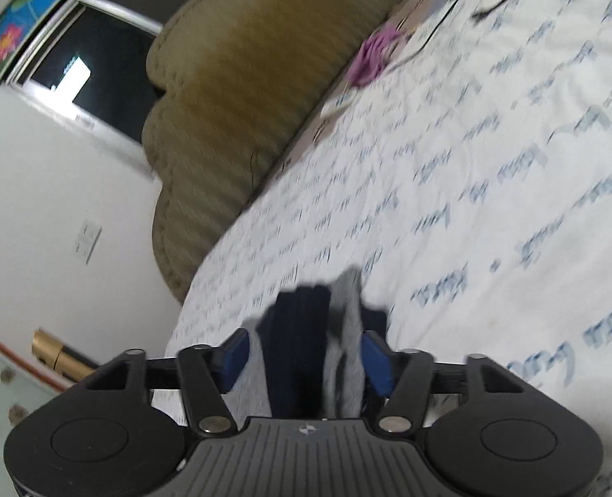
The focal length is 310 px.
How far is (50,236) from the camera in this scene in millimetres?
964

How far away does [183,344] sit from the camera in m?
0.709

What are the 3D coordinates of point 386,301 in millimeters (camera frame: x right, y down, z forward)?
(59, 38, 214)

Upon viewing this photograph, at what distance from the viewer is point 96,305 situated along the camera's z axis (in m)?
1.060

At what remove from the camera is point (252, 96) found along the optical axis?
111.3 cm

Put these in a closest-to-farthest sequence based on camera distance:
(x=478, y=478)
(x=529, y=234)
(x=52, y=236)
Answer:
(x=478, y=478) < (x=529, y=234) < (x=52, y=236)

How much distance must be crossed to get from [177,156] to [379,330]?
1096 mm

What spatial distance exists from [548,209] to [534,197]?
0.049 ft

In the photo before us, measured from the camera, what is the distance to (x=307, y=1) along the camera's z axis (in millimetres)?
1104

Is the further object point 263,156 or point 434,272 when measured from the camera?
point 263,156

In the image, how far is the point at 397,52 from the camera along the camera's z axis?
24.38 inches

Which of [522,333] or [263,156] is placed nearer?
[522,333]

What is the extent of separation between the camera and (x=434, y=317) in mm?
170

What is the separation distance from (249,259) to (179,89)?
870 millimetres

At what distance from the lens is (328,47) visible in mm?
1175

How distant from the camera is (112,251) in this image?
1069 mm

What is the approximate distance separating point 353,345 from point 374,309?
0.104 ft

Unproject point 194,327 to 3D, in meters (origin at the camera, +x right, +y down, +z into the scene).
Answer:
(-0.273, 0.190, 0.697)

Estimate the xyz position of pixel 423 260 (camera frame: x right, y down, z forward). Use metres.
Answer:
(0.083, 0.008, 0.204)

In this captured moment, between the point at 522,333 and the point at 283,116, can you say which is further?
the point at 283,116

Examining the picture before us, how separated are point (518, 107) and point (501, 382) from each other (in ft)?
0.735

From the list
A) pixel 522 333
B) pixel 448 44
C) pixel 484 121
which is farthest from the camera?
pixel 448 44

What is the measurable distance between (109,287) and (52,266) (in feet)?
1.000
